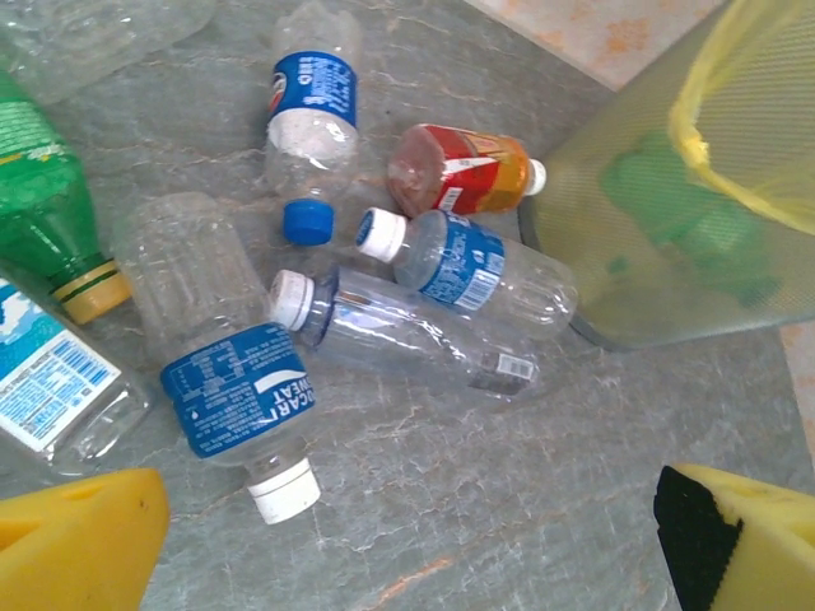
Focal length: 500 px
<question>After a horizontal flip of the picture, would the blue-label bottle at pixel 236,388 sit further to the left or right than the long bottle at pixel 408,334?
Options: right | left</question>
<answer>right</answer>
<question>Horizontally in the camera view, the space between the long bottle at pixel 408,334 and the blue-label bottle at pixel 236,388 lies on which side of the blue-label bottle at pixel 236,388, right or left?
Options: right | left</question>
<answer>right</answer>
